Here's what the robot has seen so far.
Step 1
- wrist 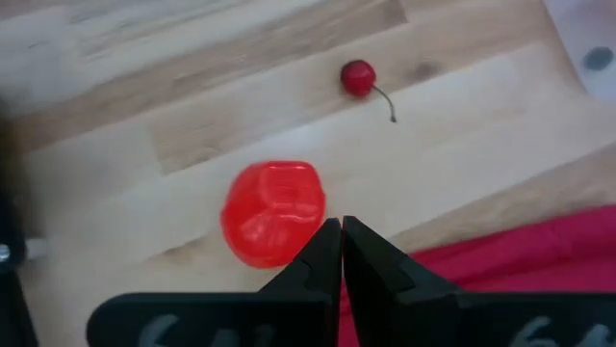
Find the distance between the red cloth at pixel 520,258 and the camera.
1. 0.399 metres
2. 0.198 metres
2. 0.198 metres
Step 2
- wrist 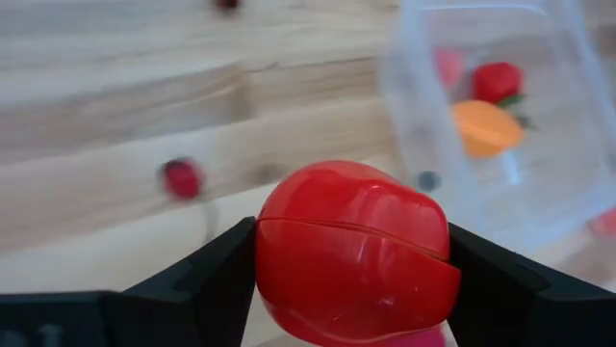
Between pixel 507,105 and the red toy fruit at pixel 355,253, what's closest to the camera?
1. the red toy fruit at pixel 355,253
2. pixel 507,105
1. the red toy fruit at pixel 355,253
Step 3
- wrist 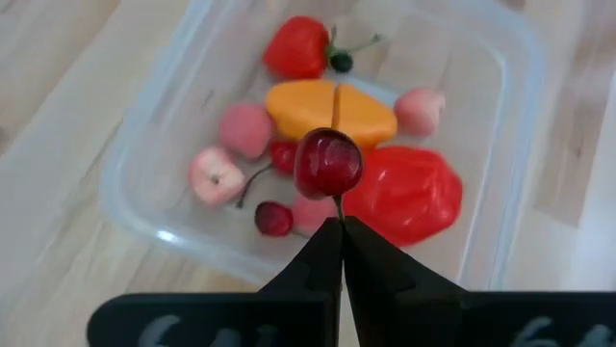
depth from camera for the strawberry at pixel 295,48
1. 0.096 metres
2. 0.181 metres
2. 0.181 metres
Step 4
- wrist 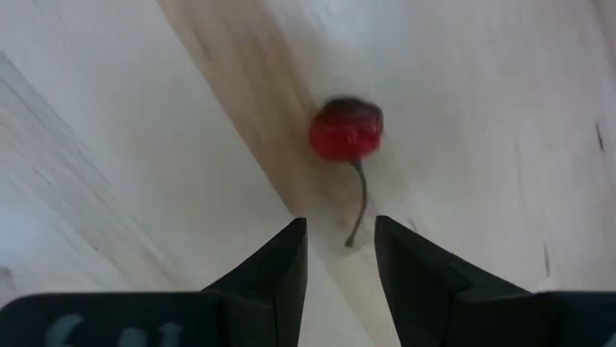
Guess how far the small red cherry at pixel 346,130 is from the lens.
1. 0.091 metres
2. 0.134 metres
1. 0.091 metres
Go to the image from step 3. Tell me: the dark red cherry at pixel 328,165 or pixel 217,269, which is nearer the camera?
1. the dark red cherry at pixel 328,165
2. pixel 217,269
1. the dark red cherry at pixel 328,165
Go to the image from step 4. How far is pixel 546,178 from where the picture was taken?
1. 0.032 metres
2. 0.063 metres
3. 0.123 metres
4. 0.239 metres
3. 0.123 metres
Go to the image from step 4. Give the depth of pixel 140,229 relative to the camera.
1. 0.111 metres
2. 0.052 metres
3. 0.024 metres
1. 0.111 metres
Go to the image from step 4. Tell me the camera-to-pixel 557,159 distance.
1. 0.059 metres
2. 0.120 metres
2. 0.120 metres
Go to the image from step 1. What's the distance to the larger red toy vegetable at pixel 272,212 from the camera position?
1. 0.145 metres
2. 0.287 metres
1. 0.145 metres
